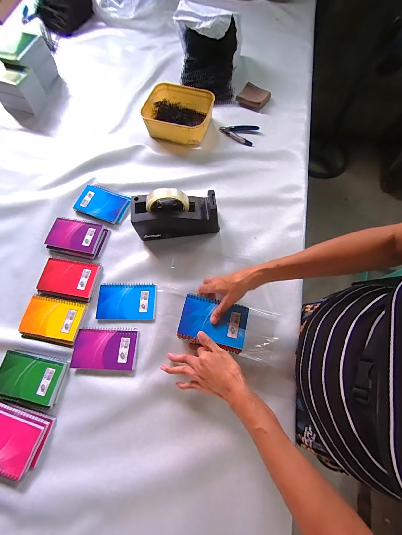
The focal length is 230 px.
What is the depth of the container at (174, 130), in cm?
69.3
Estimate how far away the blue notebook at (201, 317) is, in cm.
45.9
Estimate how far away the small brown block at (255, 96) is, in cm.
74.2
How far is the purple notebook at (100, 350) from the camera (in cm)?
49.1
